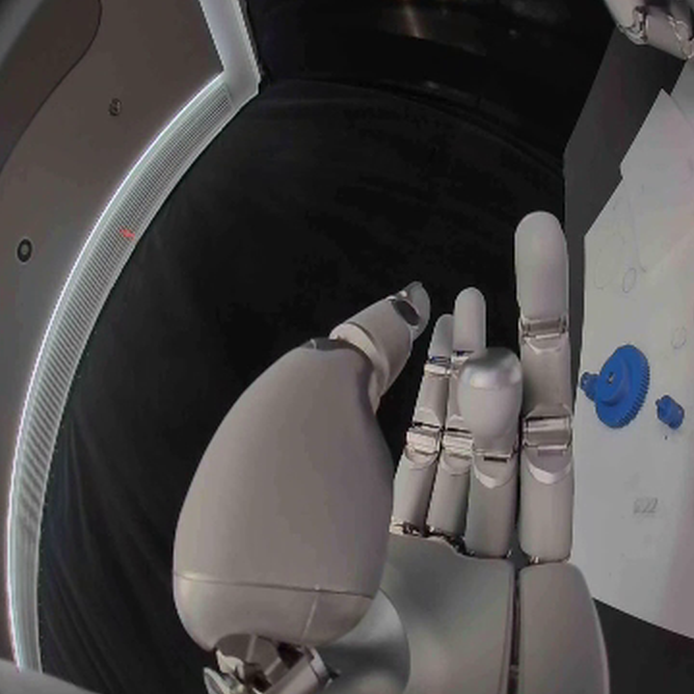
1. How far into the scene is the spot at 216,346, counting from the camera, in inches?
28.8
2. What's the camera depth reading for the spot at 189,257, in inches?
35.8
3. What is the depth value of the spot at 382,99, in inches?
38.8
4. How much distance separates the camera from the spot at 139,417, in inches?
28.9
